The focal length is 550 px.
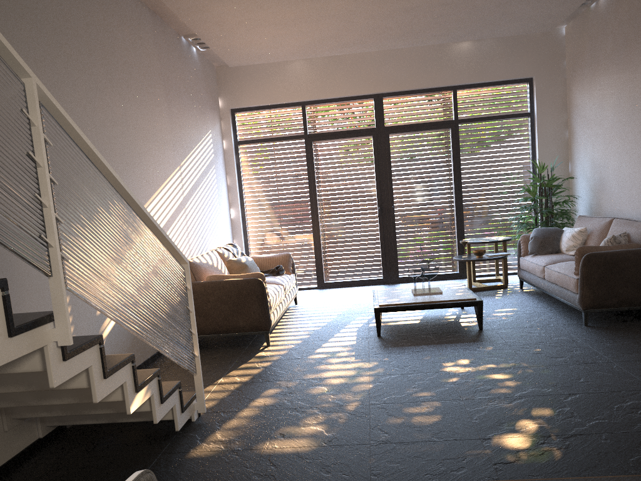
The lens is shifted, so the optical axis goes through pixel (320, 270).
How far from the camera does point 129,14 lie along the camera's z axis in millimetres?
5318

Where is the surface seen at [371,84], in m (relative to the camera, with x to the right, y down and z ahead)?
(0.76, -2.78, 8.27)

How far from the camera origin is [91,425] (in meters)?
3.73

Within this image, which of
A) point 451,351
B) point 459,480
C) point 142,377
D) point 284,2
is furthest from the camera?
point 284,2

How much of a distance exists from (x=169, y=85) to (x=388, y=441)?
4.91 m

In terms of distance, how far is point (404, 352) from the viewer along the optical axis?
4815mm

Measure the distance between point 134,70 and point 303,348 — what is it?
10.3ft

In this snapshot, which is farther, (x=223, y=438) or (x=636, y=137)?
(x=636, y=137)

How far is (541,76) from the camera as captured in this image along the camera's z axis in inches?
317

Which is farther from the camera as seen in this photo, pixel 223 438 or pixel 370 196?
pixel 370 196

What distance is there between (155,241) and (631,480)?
2539mm

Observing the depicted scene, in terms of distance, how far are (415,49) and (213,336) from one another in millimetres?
5320

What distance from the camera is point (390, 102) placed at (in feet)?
27.7

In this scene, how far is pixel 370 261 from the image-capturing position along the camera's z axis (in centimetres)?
878

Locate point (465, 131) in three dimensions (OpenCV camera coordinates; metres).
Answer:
(2.20, -2.11, 8.41)

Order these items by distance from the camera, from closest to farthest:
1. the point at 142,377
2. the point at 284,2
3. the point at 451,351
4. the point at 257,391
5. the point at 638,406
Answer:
the point at 142,377 < the point at 638,406 < the point at 257,391 < the point at 451,351 < the point at 284,2

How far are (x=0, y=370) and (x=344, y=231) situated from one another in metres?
6.86

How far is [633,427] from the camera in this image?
3007 millimetres

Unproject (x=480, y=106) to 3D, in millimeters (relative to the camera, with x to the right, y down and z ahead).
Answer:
(2407, -2480, 8343)

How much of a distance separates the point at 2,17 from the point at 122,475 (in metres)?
2.82

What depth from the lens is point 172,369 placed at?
4.94m

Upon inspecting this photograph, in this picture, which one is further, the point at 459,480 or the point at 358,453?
the point at 358,453

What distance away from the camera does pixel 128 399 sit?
272cm
